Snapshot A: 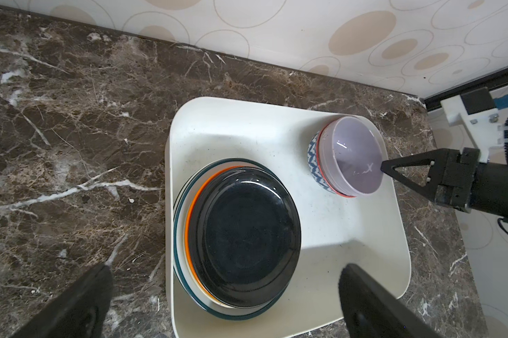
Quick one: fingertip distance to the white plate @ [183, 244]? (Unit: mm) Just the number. 174
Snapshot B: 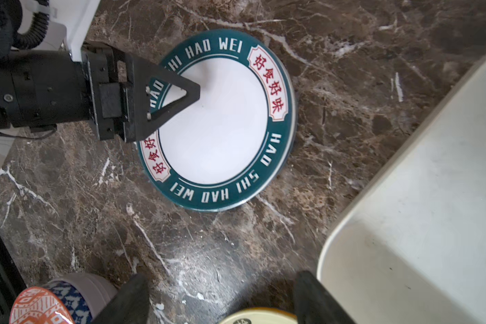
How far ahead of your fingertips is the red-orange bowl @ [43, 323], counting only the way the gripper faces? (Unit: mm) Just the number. 101
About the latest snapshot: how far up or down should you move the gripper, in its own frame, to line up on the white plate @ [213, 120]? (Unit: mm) up: 3
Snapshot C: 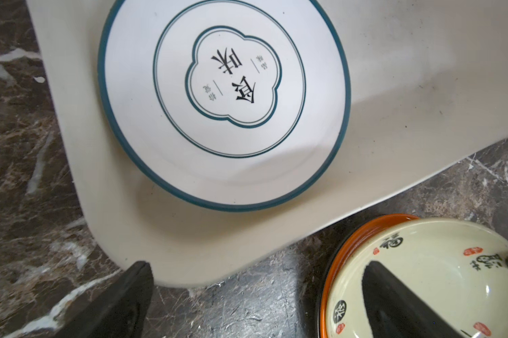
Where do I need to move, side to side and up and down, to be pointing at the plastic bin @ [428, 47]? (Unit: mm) right: 201 / up: 64
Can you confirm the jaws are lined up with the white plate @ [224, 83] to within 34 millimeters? no
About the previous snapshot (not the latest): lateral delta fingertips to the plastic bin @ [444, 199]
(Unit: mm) right: 186
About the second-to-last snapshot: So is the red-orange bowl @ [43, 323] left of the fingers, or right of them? left
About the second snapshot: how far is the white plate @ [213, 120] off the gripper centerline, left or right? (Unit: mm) left: 7
